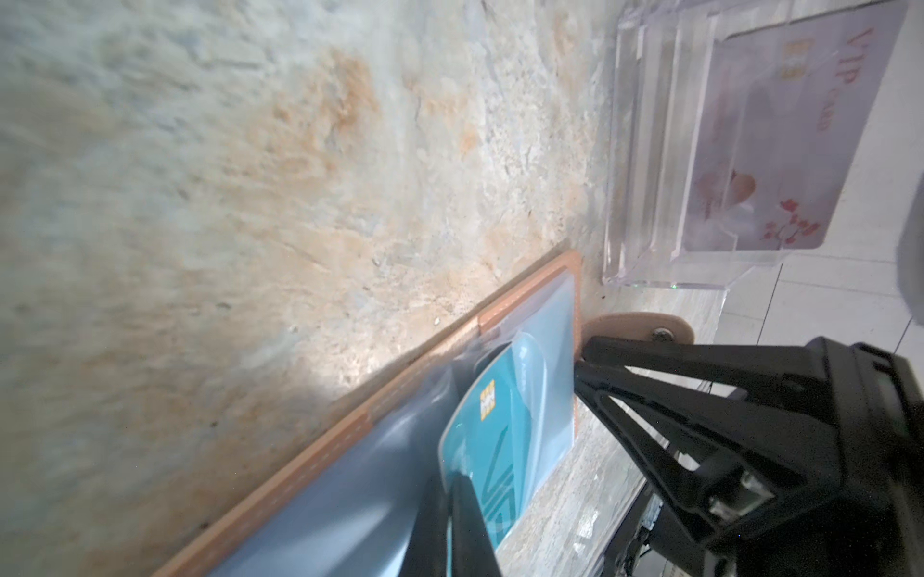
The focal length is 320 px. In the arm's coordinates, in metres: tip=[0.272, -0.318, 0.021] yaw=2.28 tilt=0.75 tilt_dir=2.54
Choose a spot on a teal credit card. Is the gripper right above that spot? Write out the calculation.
Teal credit card: pixel (494, 439)
Going straight down, the gripper lands at: (434, 473)
Error right in the picture ≈ 0.026 m
Error up in the picture ≈ -0.002 m
Picture right, in the arm's axes = (cos(yaw), sin(yaw)) = (cos(2.28), sin(2.28)) = (-0.651, 0.759)
Picture up, in the arm's axes = (-sin(yaw), cos(yaw)) = (-0.759, -0.651)
Move = error right * picture right + error up * picture up = 0.026 * (-0.651, 0.759) + (-0.002) * (-0.759, -0.651) = (-0.015, 0.021) m
Goal = tip + move = (0.272, -0.318) + (-0.015, 0.021) = (0.257, -0.297) m
Length of the move = sqrt((-0.015)^2 + 0.021^2) = 0.026 m
Lined up (within 0.02 m)? 0.026 >= 0.02, so no
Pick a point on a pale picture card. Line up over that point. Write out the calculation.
Pale picture card: pixel (800, 125)
Going straight down, the gripper lands at: (434, 473)
Error right in the picture ≈ 0.157 m
Error up in the picture ≈ 0.103 m
Picture right, in the arm's axes = (cos(yaw), sin(yaw)) = (cos(2.28), sin(2.28)) = (-0.651, 0.759)
Picture up, in the arm's axes = (-sin(yaw), cos(yaw)) = (-0.759, -0.651)
Move = error right * picture right + error up * picture up = 0.157 * (-0.651, 0.759) + 0.103 * (-0.759, -0.651) = (-0.180, 0.052) m
Goal = tip + move = (0.272, -0.318) + (-0.180, 0.052) = (0.092, -0.266) m
Length of the move = sqrt((-0.180)^2 + 0.052^2) = 0.187 m
Already lined up (within 0.02 m)? 0.187 >= 0.02, so no
